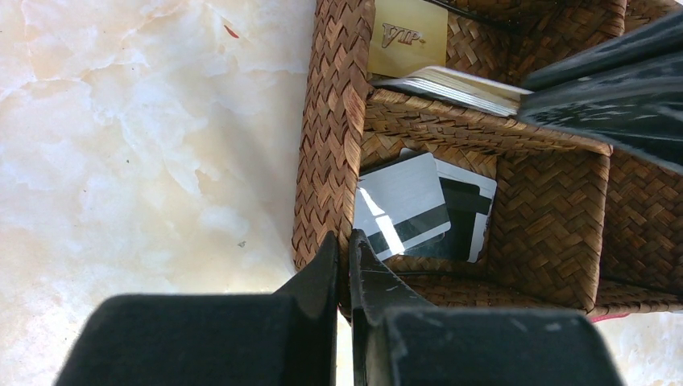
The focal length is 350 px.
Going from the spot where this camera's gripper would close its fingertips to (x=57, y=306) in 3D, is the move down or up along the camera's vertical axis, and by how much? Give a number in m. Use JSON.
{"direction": "down", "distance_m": 0.034}

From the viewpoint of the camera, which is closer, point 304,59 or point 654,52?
point 654,52

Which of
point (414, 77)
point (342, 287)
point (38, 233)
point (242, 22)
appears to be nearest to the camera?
point (342, 287)

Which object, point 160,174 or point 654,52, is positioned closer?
point 654,52

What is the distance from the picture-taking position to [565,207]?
205 mm

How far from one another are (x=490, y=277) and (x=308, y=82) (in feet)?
0.59

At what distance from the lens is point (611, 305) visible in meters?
0.19

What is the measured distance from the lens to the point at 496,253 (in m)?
0.25

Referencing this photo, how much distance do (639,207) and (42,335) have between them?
14.59 inches

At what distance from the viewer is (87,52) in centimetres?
16.1

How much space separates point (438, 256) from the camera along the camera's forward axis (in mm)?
235

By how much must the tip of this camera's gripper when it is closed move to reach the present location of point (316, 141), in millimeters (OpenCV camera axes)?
(-15, -44, 17)

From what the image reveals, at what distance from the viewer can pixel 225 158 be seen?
187 mm

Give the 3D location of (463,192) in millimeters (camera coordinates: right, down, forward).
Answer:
(80, 0, 240)

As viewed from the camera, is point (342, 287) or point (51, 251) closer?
point (342, 287)

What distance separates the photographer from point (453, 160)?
23.5 cm

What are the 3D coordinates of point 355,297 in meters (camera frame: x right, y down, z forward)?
(0.002, 0.024, 0.081)

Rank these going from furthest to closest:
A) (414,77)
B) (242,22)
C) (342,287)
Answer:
(242,22) → (414,77) → (342,287)

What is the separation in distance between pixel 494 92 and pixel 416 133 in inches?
2.54

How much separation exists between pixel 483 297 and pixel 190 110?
195mm

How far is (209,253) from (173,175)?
45 millimetres

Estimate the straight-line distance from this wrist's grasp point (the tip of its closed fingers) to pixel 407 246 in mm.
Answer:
84

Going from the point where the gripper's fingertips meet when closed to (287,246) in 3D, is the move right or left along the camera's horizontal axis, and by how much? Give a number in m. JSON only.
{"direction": "left", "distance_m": 0.034}

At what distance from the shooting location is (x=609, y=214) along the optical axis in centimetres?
26.9

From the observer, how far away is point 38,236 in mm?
157

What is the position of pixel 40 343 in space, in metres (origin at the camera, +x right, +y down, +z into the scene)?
(-0.141, 0.069, 0.158)

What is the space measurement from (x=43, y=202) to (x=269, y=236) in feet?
0.34
